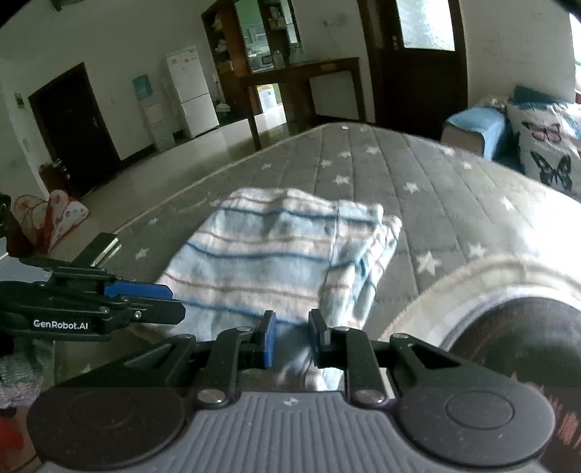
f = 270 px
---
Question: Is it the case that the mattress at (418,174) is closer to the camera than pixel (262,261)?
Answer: no

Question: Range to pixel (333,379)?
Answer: 152 millimeters, roughly.

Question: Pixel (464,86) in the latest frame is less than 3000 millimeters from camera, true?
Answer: yes

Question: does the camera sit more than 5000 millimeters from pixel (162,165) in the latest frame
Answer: no

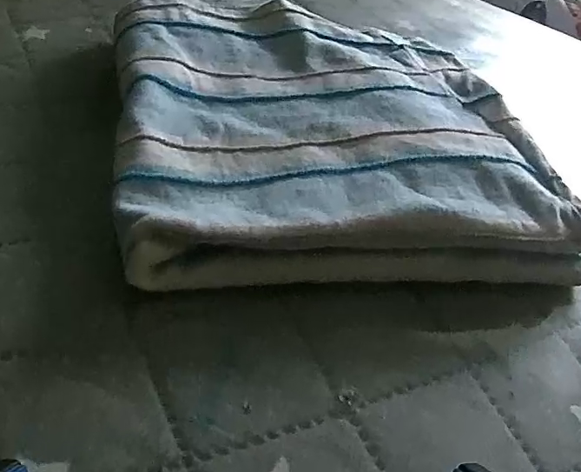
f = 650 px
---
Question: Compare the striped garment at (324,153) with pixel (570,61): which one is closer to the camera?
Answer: Closer: the striped garment at (324,153)

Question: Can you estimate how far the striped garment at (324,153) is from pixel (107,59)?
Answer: Looks like 159 millimeters.

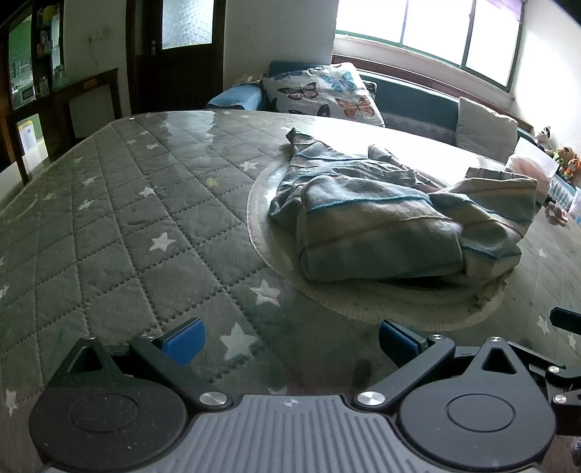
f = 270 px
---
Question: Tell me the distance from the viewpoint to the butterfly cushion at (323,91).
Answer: Roughly 1320 millimeters from the viewpoint.

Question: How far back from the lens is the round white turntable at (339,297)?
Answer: The round white turntable at (339,297) sits about 191 millimeters away.

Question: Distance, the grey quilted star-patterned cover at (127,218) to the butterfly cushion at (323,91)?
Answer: approx 1440 millimeters

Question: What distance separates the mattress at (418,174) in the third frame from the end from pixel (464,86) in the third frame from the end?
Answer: Close to 1667 millimeters.

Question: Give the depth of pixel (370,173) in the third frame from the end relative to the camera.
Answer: Close to 375 millimeters.

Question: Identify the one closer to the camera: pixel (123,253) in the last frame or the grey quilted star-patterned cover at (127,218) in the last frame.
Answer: It looks like pixel (123,253) in the last frame is nearer.

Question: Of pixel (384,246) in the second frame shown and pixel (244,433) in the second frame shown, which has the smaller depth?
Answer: Looks like pixel (244,433) in the second frame shown.

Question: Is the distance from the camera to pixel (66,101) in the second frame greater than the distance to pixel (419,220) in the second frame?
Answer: yes

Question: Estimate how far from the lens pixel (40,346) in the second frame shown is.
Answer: Around 195 millimeters.

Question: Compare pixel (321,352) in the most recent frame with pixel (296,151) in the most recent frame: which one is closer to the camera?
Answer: Pixel (321,352) in the most recent frame is nearer the lens.

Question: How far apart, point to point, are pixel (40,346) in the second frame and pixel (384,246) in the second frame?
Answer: approx 126 millimeters

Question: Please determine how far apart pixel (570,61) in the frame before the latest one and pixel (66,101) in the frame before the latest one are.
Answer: Roughly 462 millimeters in a straight line.

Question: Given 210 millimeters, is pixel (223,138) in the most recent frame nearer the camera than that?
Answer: no

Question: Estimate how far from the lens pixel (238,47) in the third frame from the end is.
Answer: About 3258 millimeters from the camera.

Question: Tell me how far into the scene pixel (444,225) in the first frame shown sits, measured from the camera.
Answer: Pixel (444,225) in the first frame shown sits about 260 millimeters away.

